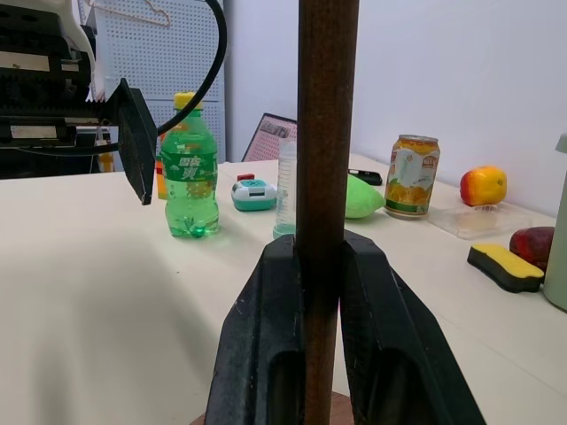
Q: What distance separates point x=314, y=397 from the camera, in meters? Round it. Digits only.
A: 0.10
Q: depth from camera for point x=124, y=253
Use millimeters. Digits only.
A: 363
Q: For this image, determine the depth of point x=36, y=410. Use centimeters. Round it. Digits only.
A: 19
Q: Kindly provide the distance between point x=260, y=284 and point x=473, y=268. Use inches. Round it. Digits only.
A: 15
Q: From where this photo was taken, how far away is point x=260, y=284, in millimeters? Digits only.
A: 74
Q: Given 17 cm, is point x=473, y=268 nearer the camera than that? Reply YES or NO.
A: NO
